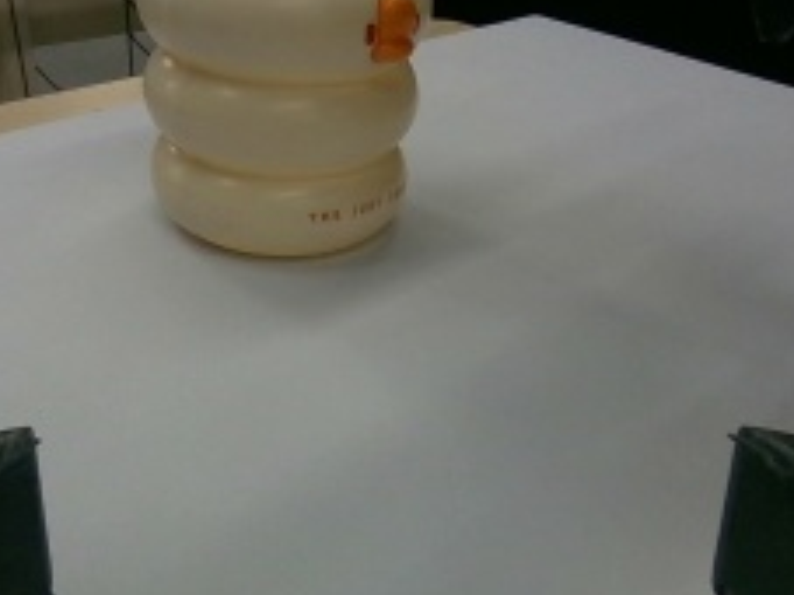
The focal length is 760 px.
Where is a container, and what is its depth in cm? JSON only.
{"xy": [281, 166], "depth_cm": 26.5}
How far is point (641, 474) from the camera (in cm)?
22.1
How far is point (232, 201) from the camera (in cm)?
27.7
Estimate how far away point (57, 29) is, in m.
1.565
